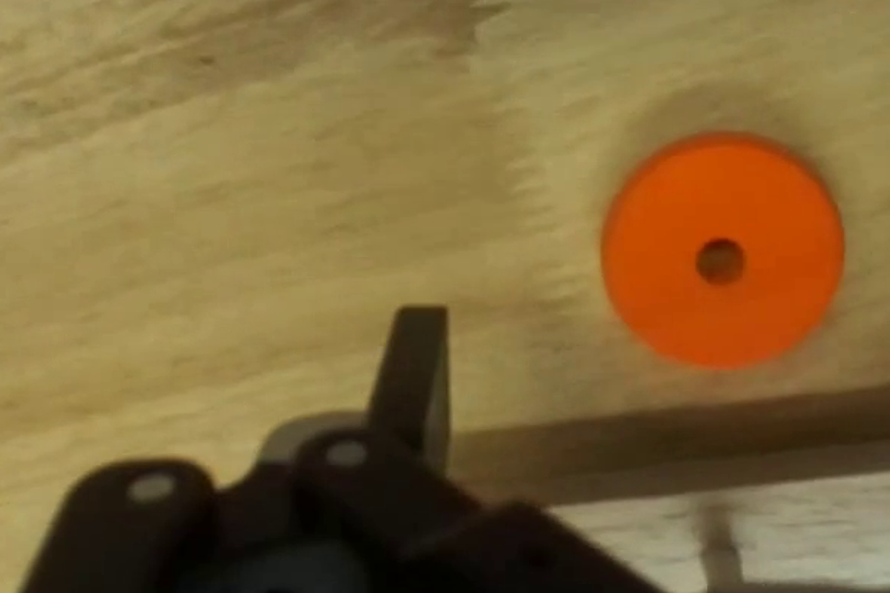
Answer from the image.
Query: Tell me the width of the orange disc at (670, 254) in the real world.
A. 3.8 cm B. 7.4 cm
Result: A.
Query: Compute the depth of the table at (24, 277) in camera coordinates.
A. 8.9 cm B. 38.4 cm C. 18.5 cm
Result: C.
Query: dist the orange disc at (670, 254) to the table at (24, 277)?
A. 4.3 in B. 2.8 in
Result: A.
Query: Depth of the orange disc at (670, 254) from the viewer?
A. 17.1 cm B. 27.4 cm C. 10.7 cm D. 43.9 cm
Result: A.
